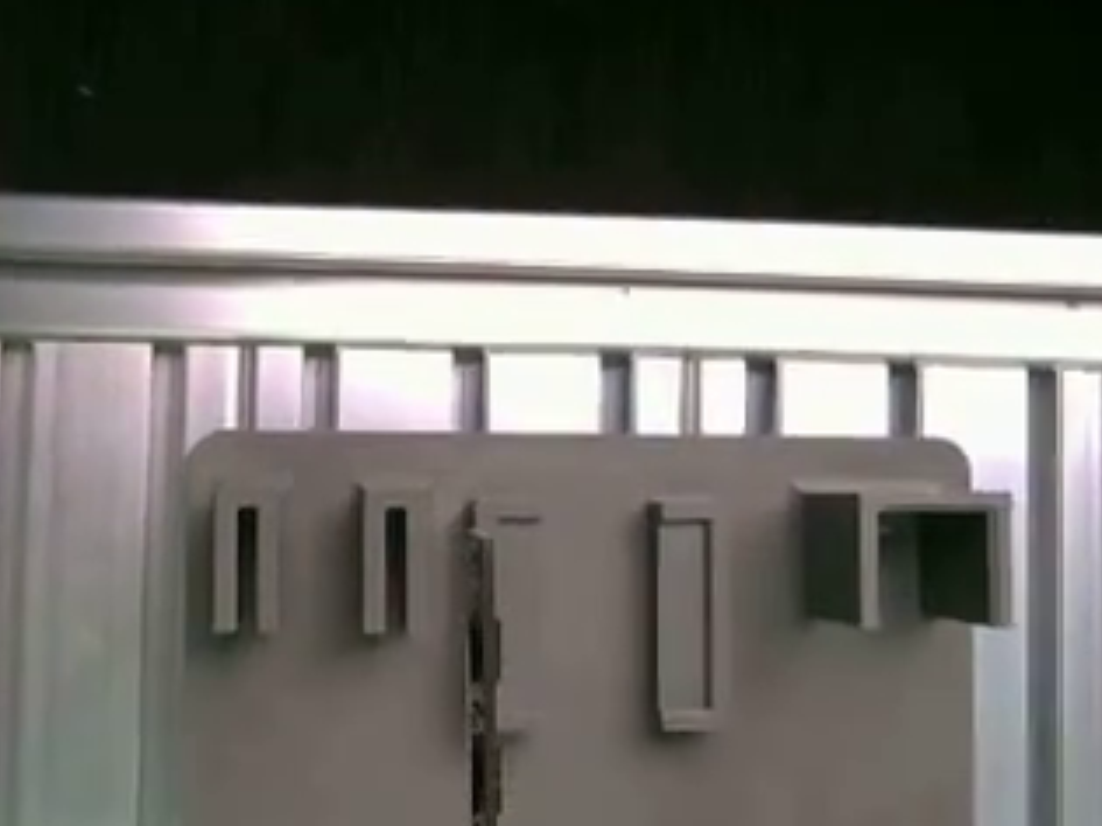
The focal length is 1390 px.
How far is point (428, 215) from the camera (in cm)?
36.9
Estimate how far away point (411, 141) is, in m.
1.16
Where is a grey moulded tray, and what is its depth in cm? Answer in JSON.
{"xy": [736, 617], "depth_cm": 36.3}
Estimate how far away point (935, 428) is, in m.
0.38
